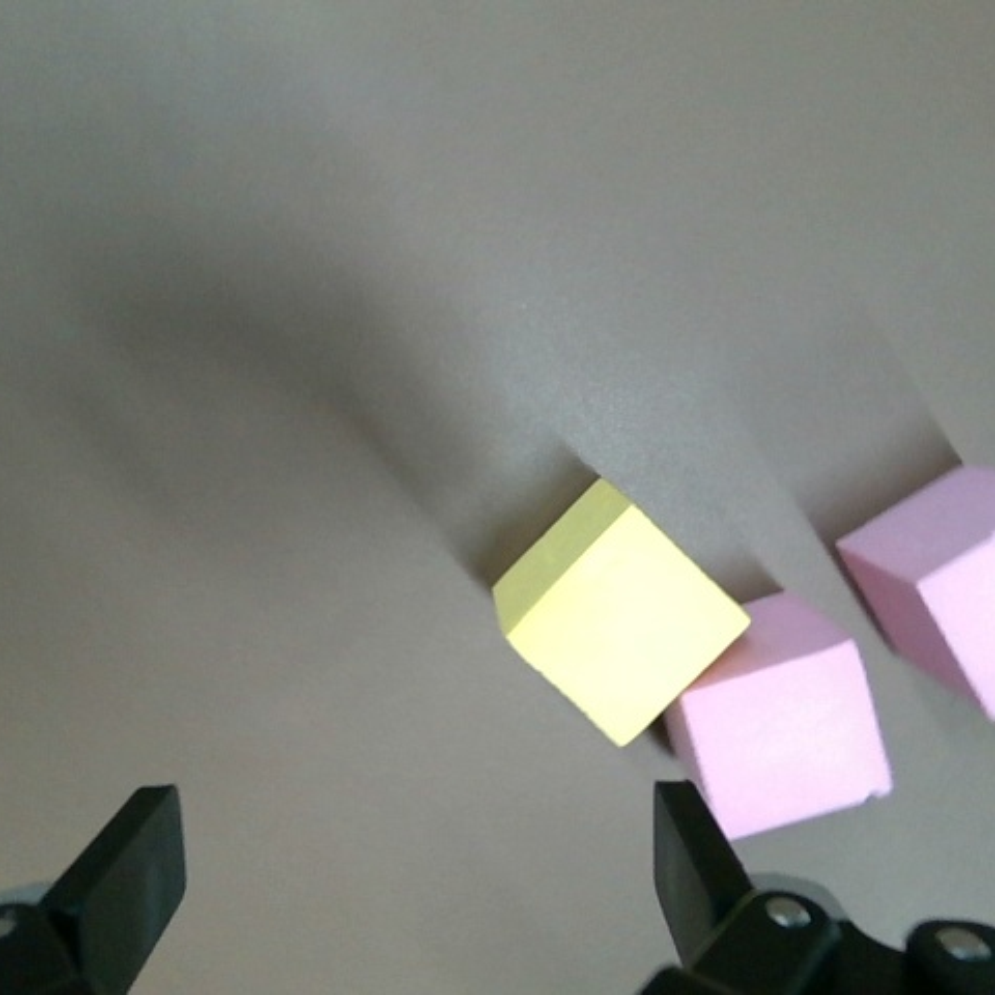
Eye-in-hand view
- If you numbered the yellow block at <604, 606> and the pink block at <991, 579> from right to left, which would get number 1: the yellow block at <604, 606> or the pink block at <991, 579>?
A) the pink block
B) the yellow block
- A)
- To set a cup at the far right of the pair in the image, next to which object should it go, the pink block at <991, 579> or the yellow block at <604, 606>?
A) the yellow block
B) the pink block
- B)
